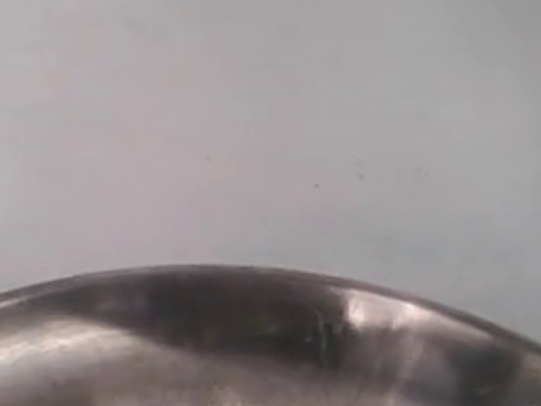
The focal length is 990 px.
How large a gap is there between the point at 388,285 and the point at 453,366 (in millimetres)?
41

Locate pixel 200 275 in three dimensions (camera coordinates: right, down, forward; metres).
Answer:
(-0.017, 0.018, 0.242)

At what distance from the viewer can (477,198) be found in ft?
1.017

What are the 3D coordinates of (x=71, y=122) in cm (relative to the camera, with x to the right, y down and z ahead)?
(-6.0, -2.4, 29.7)

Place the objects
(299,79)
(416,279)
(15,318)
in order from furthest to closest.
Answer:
(299,79) > (416,279) > (15,318)

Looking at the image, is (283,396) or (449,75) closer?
(283,396)

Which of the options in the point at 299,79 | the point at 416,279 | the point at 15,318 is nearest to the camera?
the point at 15,318

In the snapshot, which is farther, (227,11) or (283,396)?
(227,11)

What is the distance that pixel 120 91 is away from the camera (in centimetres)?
31.2

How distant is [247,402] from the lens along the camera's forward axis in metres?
0.226

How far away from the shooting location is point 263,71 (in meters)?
0.336

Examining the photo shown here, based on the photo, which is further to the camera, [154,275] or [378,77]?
[378,77]

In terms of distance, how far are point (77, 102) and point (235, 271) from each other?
9.2 centimetres

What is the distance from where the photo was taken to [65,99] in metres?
0.304

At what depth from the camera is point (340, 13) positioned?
0.373m

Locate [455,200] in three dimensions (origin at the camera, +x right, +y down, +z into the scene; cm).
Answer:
(5.5, 0.0, 30.7)

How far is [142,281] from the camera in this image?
23.7 cm

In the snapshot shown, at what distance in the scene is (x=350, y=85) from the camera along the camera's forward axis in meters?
0.340

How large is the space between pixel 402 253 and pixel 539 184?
6.1 centimetres

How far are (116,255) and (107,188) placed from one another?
0.086ft

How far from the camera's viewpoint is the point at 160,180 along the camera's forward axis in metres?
0.286

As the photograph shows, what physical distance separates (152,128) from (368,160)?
0.067 meters

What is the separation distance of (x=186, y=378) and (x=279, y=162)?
0.314 ft
